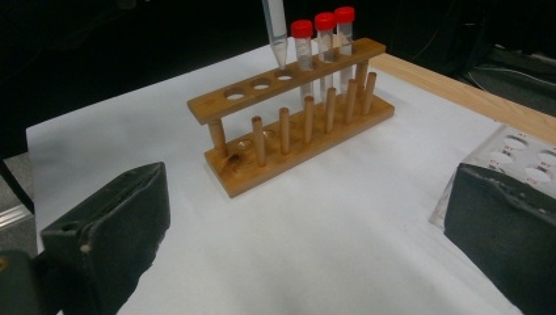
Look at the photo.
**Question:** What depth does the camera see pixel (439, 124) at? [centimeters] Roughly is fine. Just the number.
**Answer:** 36

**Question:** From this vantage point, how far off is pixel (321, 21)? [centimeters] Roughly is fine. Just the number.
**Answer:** 29

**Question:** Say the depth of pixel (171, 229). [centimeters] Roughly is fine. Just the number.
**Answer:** 27

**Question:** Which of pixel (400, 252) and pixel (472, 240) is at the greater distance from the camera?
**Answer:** pixel (400, 252)

